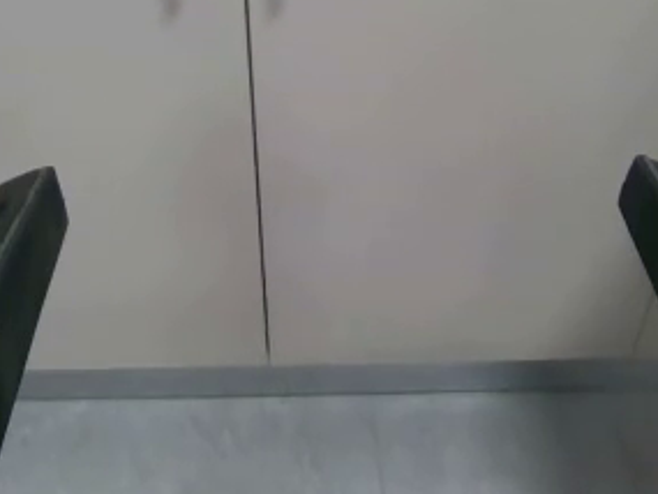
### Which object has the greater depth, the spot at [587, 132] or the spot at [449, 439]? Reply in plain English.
Of the pair the spot at [587, 132] and the spot at [449, 439], the one farther out is the spot at [449, 439].

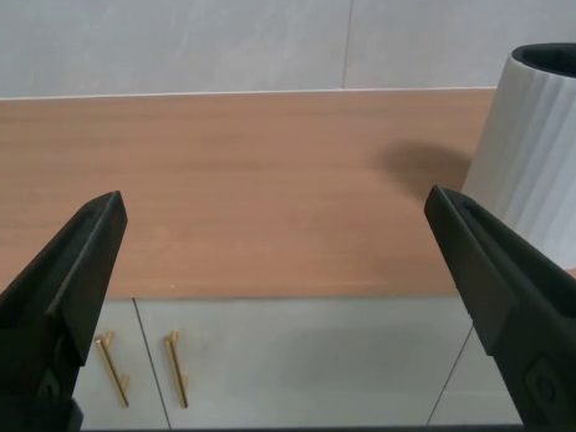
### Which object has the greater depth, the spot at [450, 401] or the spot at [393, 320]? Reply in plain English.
Of the pair the spot at [450, 401] and the spot at [393, 320], the one farther out is the spot at [450, 401].

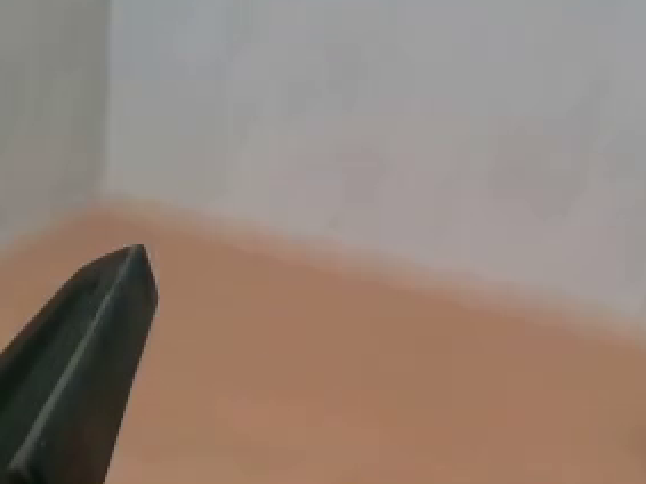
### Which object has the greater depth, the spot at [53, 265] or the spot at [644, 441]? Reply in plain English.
Of the pair the spot at [53, 265] and the spot at [644, 441], the one farther out is the spot at [53, 265].

